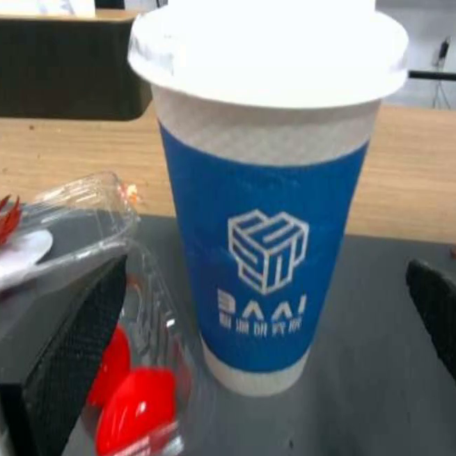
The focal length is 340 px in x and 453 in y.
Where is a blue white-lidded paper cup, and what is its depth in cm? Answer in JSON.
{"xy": [264, 162], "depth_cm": 9.2}
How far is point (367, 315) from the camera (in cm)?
19.3
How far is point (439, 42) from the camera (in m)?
2.10
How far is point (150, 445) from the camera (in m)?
0.12
